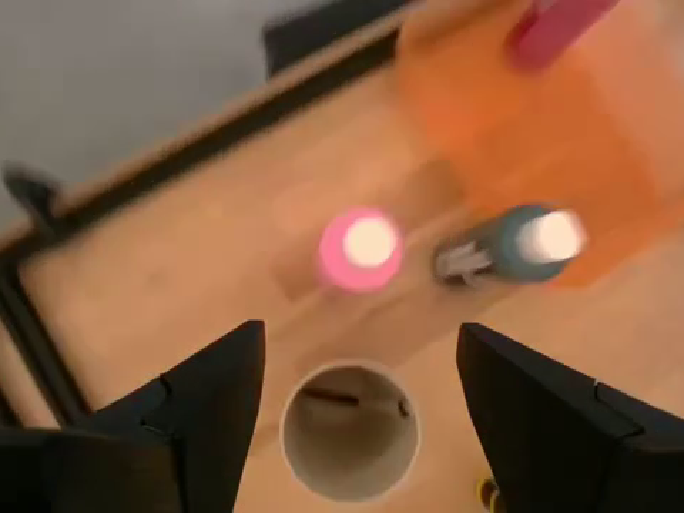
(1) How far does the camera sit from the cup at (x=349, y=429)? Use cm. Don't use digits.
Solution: Thirty-three centimetres.
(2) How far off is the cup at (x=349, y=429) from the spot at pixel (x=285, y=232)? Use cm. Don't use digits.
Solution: Seventeen centimetres.
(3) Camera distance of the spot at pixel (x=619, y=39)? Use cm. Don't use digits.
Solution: Forty-six centimetres.
